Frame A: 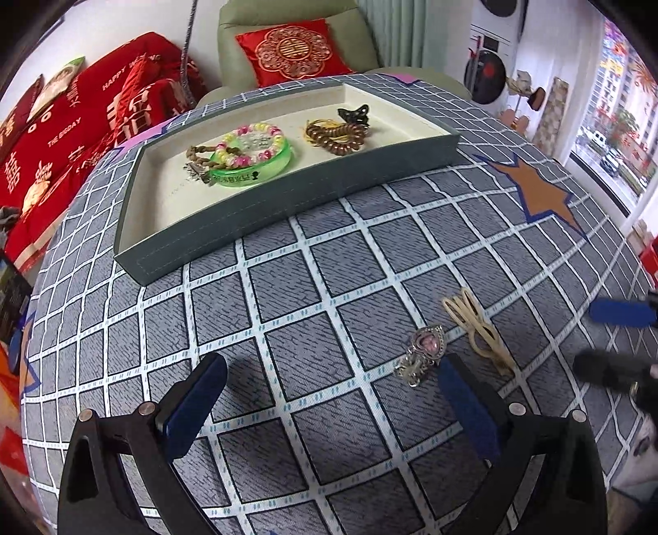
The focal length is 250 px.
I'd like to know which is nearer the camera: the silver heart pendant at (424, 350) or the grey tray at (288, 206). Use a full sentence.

The nearer to the camera, of the silver heart pendant at (424, 350) and the grey tray at (288, 206), is the silver heart pendant.

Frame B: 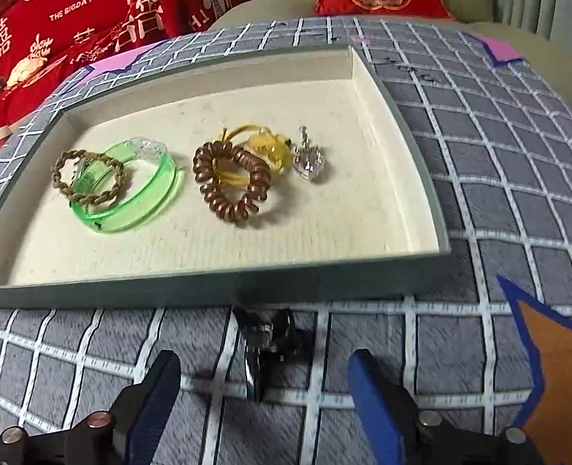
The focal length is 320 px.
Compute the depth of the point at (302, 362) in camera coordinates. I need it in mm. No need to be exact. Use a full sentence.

In this image, the depth of the point at (302, 362) is roughly 121 mm.

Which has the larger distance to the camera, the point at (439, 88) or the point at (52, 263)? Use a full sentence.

Seen from the camera, of the point at (439, 88) and the point at (52, 263) the further one is the point at (439, 88).

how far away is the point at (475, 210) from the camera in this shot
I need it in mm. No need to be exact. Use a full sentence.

The point at (475, 210) is at a depth of 159 mm.

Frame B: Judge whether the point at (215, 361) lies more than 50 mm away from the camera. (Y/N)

Y

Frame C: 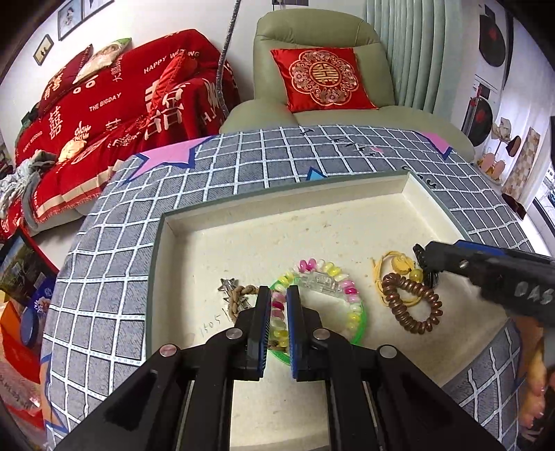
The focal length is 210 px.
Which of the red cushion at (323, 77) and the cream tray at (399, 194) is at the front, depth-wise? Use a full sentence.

Comparing the red cushion at (323, 77) with the cream tray at (399, 194), the nearer to the camera is the cream tray.

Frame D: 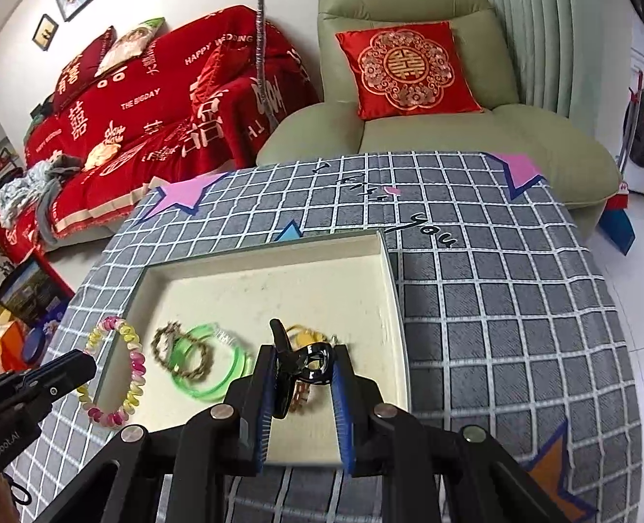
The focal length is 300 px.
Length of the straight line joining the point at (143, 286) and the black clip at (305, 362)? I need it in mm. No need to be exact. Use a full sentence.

The actual distance between the point at (143, 286) and the black clip at (305, 362) is close to 293 mm.

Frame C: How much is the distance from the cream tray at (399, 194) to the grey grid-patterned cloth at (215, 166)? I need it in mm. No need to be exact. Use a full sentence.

Between the cream tray at (399, 194) and the grey grid-patterned cloth at (215, 166), the distance is 258 mm.

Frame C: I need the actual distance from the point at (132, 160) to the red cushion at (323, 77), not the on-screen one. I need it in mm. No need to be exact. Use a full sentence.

In the real scene, the point at (132, 160) and the red cushion at (323, 77) are separated by 801 mm, point to point.

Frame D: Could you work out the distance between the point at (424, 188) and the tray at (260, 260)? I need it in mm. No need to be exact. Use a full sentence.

The distance of the point at (424, 188) from the tray at (260, 260) is about 236 mm.

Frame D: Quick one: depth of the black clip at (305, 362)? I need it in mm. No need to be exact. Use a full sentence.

The black clip at (305, 362) sits 116 mm from the camera.

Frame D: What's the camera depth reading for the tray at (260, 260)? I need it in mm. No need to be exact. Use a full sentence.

The tray at (260, 260) lies at roughly 319 mm from the camera.

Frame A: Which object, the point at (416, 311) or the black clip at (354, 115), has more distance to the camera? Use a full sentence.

Between the black clip at (354, 115) and the point at (416, 311), the one that lies farther from the camera is the black clip at (354, 115).

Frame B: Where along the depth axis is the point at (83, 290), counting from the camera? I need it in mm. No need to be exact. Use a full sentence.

Measured from the camera, the point at (83, 290) is 122 mm away.

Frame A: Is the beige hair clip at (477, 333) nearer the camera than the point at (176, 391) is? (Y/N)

N

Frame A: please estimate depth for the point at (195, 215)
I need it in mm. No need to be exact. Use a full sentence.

The estimated depth of the point at (195, 215) from the camera is 127 mm.

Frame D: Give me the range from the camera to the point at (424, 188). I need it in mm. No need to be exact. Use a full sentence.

The camera's distance to the point at (424, 188) comes out to 380 mm.

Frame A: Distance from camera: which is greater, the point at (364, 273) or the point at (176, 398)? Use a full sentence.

Of the point at (364, 273) and the point at (176, 398), the more remote from the camera is the point at (364, 273).

